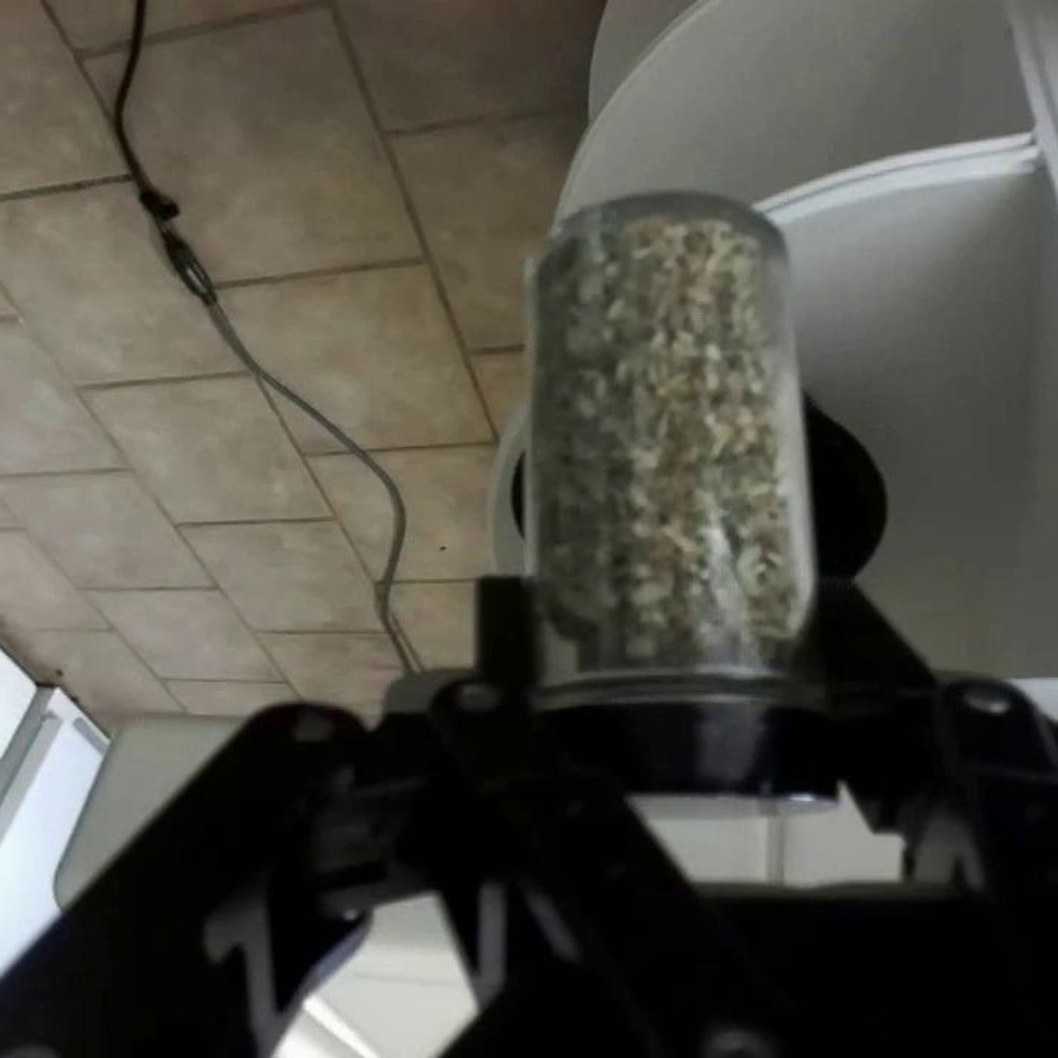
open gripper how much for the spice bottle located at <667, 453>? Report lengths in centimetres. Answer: Somewhere near 3.7 centimetres.
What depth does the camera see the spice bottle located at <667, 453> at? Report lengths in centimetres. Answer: About 13.9 centimetres from the camera.
